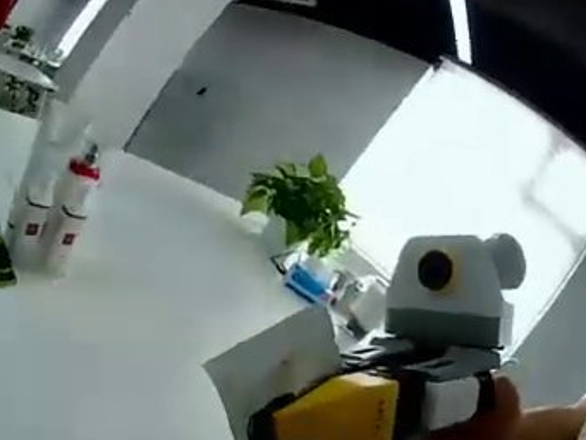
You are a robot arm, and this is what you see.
nearer item, the surface at x=475, y=134 vs the surface at x=153, y=134: the surface at x=475, y=134
camera-to-surface at x=191, y=136 distance: 3.2 metres
3D distance between the surface at x=45, y=433 and the surface at x=191, y=136: 3.3 metres
the surface at x=475, y=134–the surface at x=392, y=432 distance: 2.8 metres
depth at the surface at x=497, y=83: 2.4 metres
depth to the surface at x=45, y=433: 0.2 metres
the surface at x=126, y=294 camera depth: 0.4 metres
lens-to-surface at x=392, y=432 distance: 0.1 metres
